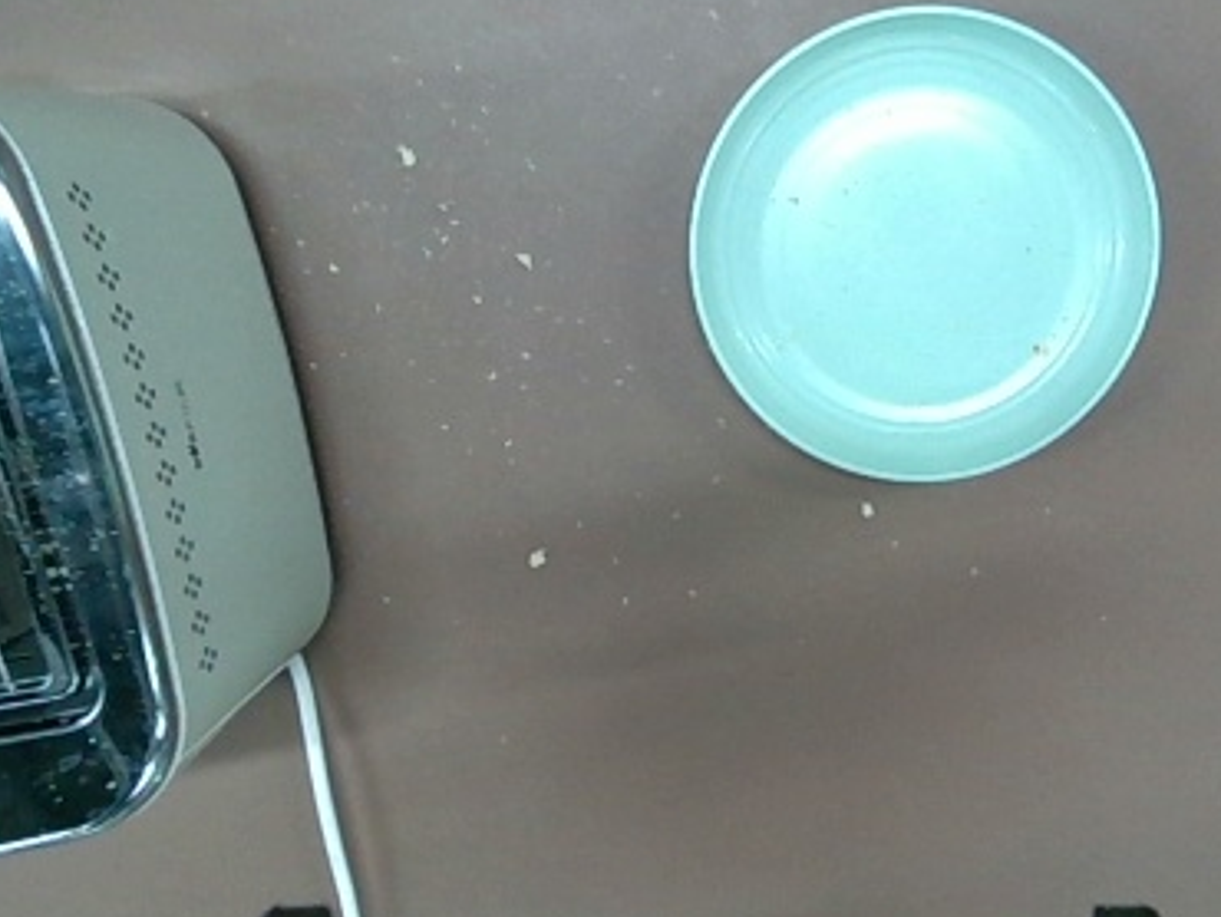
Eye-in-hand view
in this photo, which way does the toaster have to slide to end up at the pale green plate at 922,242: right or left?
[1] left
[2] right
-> [2] right
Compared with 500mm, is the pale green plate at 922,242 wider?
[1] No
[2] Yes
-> [1] No
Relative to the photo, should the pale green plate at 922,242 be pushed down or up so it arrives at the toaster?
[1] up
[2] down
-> [2] down
